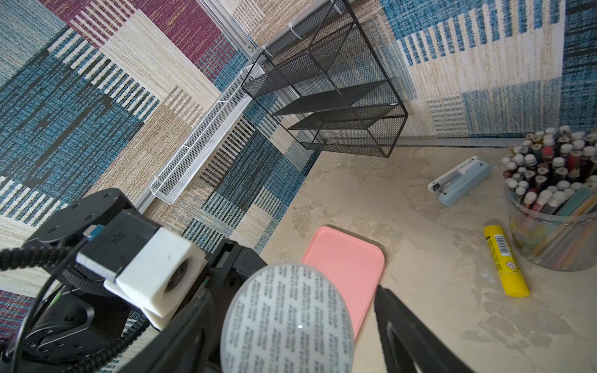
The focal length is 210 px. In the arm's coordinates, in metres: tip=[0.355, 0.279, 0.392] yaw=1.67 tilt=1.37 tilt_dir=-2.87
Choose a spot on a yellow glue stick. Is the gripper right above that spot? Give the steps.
Yellow glue stick: at (506, 261)
Where the gripper would land: below the picture
Gap right in the picture: about 0.127 m
Gap up in the picture: about 0.129 m
Picture right, in the arm's axes = (cos(yaw), sin(yaw)) = (cos(1.67), sin(1.67)) = (-0.099, 0.995)
Picture up, in the arm's axes = (-sin(yaw), cos(yaw)) = (-0.995, -0.099)
Move = gap right * picture right + gap up * picture up = 0.127 * (-0.099, 0.995) + 0.129 * (-0.995, -0.099) = (-0.141, 0.114) m
Target = tip + move = (0.355, 0.279) + (-0.141, 0.114) = (0.214, 0.393) m
Length of the move = sqrt((-0.141)^2 + 0.114^2) = 0.181 m
Lined up (within 0.02 m)? 0.181 >= 0.02, so no
